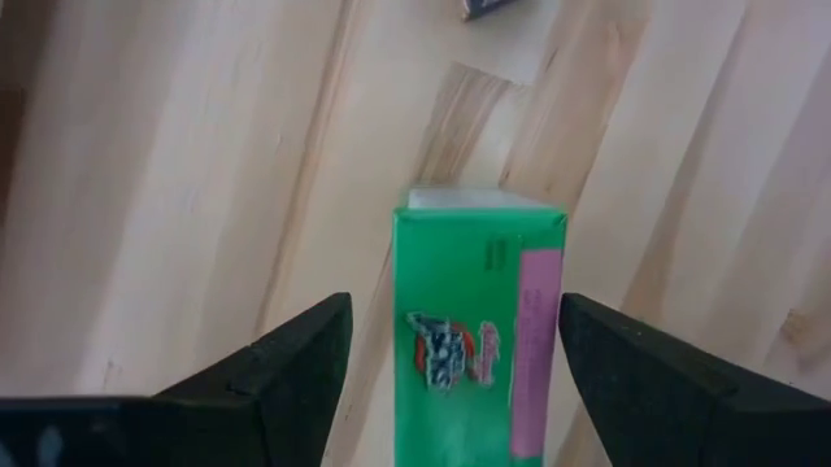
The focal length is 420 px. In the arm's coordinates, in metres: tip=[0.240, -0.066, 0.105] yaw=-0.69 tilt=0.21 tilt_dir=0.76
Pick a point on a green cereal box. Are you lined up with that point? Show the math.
Green cereal box: pixel (481, 323)
Going straight down, the gripper lands at: (458, 310)
Error right in the image ≈ 0.005 m
Error up in the image ≈ -0.002 m
Image right, in the arm's axes = (cos(yaw), sin(yaw)) = (cos(-0.69), sin(-0.69)) = (0.771, -0.637)
Image up, in the arm's axes = (-sin(yaw), cos(yaw)) = (0.637, 0.771)
Move = error right * image right + error up * image up = 0.005 * (0.771, -0.637) + (-0.002) * (0.637, 0.771) = (0.003, -0.005) m
Goal = tip + move = (0.240, -0.066) + (0.003, -0.005) = (0.243, -0.071) m
Length of the move = sqrt(0.003^2 + (-0.005)^2) = 0.006 m
Lined up (within 0.02 m)? 0.006 < 0.02, so yes
